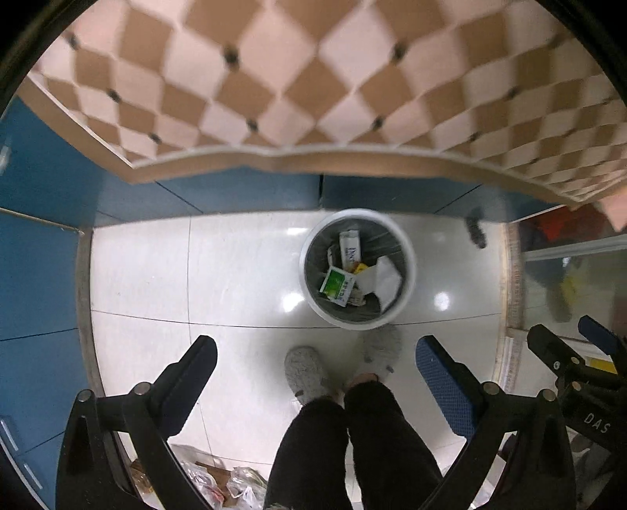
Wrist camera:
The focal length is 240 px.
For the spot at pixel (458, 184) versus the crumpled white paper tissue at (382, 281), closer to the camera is the spot at pixel (458, 184).
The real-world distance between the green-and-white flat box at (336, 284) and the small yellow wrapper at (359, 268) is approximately 67 mm.
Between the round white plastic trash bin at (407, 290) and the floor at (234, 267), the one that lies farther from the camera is the floor.
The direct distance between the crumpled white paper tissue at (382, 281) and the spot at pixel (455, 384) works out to 449 mm.
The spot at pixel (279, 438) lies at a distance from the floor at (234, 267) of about 617 mm.
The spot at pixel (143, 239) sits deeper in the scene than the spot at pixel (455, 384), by 640 mm.
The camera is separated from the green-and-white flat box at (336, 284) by 576 mm.
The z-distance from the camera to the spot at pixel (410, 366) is 711 mm.
